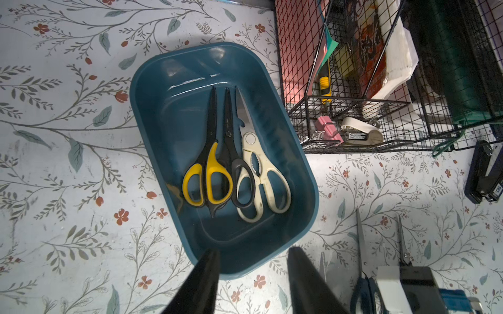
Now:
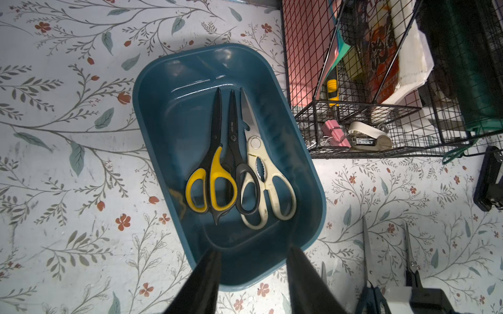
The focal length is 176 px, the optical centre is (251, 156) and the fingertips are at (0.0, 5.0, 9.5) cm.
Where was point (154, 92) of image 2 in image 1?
[150, 90]
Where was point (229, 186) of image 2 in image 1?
[225, 180]
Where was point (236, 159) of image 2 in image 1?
[232, 154]
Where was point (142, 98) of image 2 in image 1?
[139, 96]
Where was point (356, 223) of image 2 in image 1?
[350, 216]
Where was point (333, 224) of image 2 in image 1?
[327, 217]
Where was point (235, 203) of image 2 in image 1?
[231, 197]
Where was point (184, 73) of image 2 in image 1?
[179, 71]
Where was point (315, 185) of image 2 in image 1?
[308, 179]
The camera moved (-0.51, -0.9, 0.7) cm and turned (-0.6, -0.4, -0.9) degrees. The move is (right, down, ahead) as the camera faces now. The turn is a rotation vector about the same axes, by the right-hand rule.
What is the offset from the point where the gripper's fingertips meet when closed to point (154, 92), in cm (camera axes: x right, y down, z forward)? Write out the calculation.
In image 1: (150, 90)
Lens distortion: small
Corrected for the turn = (150, 90) rotated by (0.6, 0.4, 0.9) degrees = (152, 87)
Parallax in y = 87 - 92 = -5 px, too small to triangulate
Depth by eye ~ 21.2 cm
Right of the camera ~ -11.7 cm
Down from the camera ~ -7.2 cm
From the fingertips = (right, down, depth) - fingertips = (-11.7, -7.2, 21.2) - (0.0, 5.0, 9.5) = (-11.7, -12.2, 11.7) cm
Is that point where the fingertips would close? no
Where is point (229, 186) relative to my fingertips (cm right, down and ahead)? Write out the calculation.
In image 1: (225, 180)
Lens distortion: small
Corrected for the turn = (225, 180) rotated by (0.6, 0.4, 0.9) degrees = (226, 178)
Parallax in y = 178 - 186 = -8 px, too small to triangulate
Depth by eye ~ 23.7 cm
Right of the camera ~ -2.8 cm
Down from the camera ~ 3.8 cm
From the fingertips = (right, down, depth) - fingertips = (-2.8, 3.8, 23.7) - (0.0, 5.0, 9.5) = (-2.8, -1.2, 14.2) cm
Is that point where the fingertips would close? no
